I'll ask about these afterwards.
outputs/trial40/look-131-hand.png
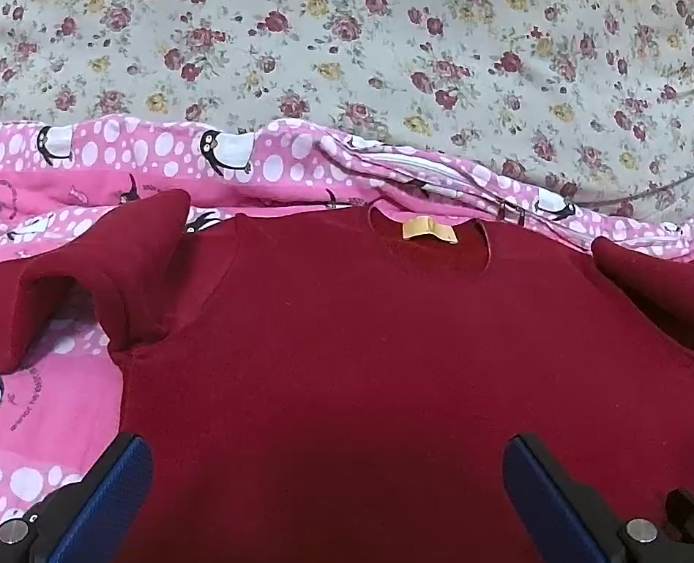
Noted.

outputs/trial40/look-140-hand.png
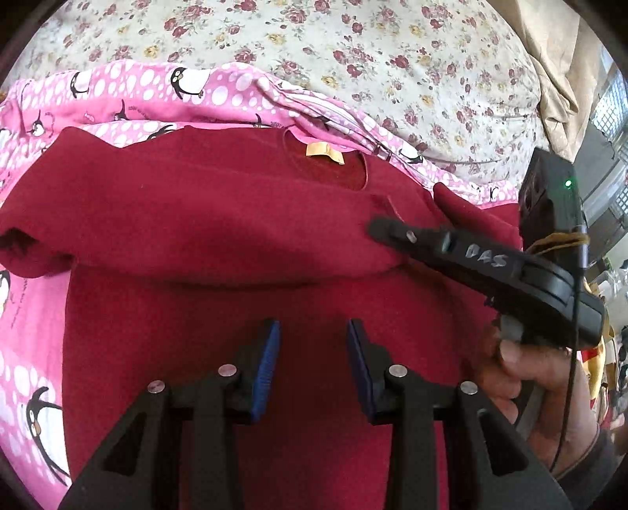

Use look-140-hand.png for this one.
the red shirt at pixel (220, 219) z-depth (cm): 12.4
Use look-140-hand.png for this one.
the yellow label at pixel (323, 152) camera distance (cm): 25.1
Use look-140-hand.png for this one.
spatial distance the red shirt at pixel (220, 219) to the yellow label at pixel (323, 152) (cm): 17.4
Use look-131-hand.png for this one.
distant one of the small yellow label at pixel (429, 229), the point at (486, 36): point at (486, 36)
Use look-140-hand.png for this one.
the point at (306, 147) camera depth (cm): 25.9
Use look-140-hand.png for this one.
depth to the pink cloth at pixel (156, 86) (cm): 17.9
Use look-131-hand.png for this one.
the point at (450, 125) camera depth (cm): 42.0
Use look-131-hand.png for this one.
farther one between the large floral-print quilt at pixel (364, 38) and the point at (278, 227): large floral-print quilt at pixel (364, 38)
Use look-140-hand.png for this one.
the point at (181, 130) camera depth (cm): 19.2
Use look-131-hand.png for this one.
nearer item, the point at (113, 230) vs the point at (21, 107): point at (113, 230)
